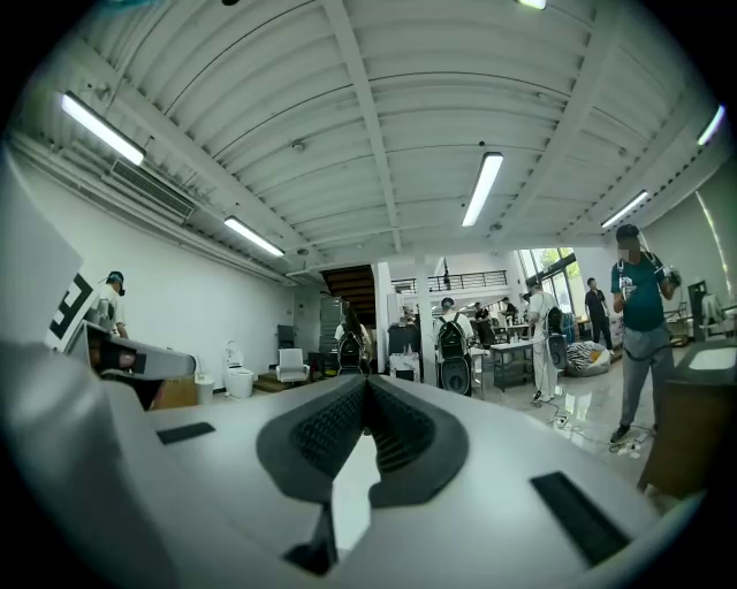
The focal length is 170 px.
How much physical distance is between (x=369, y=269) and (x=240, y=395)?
141.93 inches

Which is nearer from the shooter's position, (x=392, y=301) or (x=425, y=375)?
(x=425, y=375)

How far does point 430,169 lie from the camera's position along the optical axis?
1.617 m

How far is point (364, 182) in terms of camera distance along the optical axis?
181.3 cm

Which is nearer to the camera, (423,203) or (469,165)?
(469,165)

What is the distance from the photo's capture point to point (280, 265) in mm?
3682

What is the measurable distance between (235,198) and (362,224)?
1812 mm

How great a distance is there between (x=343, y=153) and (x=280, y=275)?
3.169 metres

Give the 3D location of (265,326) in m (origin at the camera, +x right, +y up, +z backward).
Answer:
(-2.458, -0.844, -3.653)

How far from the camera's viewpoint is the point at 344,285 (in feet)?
14.309

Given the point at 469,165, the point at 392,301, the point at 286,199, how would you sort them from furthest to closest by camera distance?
1. the point at 392,301
2. the point at 286,199
3. the point at 469,165

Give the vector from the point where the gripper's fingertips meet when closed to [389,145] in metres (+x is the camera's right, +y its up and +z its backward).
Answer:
(0.192, 1.427, -1.246)

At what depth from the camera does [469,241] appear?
3.084m

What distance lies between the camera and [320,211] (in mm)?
2263

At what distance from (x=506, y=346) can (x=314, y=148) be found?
3917 mm

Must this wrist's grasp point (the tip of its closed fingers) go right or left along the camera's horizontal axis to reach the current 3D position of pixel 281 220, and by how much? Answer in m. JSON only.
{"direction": "left", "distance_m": 1.325}

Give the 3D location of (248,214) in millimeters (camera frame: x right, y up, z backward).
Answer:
(-1769, 1099, -2084)

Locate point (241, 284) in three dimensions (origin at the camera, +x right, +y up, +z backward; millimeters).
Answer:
(-2676, 115, -3103)

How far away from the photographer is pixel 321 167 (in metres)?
1.568

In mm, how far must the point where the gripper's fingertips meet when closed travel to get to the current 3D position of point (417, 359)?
2649

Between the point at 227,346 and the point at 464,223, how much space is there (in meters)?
4.402

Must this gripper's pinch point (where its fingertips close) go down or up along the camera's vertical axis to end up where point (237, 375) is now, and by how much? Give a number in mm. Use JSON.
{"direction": "down", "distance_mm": 1390}

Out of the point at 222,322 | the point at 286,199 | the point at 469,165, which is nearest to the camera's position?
the point at 469,165

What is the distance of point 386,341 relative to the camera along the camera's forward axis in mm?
3533

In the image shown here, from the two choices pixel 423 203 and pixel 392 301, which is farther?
pixel 392 301

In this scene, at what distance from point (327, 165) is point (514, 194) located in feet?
8.082

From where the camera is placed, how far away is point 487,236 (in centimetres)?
296.0
